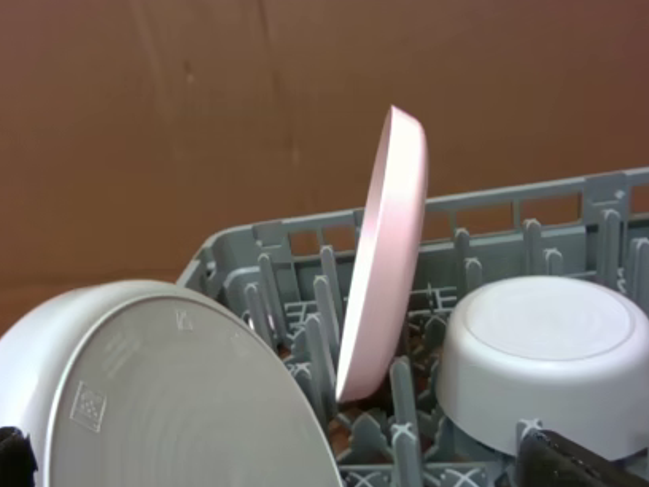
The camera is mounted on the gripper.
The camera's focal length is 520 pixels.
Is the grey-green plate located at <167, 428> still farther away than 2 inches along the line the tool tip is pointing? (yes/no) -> Yes.
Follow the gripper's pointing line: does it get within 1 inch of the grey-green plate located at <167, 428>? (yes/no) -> No.
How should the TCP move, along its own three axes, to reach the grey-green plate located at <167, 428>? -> Left 1.5 inches, then down 2.2 inches, then forward 2.7 inches.
